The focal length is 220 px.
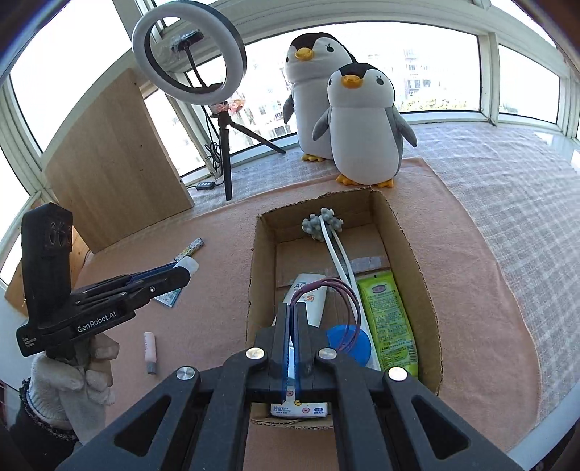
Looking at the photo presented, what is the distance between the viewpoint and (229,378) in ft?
0.207

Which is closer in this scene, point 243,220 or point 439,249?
point 439,249

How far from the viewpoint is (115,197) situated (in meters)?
0.482

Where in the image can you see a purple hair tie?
[340,304]

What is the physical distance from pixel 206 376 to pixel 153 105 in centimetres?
65.3

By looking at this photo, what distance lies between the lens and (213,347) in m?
0.273

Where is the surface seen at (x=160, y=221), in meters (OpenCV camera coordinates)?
(-0.362, -0.082, 0.541)

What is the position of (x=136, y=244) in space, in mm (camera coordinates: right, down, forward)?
(-436, -20, 521)

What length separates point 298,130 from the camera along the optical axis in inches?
17.36

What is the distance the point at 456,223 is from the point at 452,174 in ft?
0.460

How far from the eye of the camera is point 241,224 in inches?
16.12

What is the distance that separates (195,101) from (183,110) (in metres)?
0.100

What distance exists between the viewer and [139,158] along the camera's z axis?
0.420 metres

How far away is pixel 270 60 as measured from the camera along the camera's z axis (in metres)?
0.929

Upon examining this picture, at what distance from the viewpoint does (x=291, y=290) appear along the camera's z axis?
255 millimetres

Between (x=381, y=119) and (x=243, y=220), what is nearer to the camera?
(x=381, y=119)

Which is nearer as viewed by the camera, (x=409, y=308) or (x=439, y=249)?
(x=409, y=308)

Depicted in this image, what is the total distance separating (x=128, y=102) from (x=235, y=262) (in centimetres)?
46.1
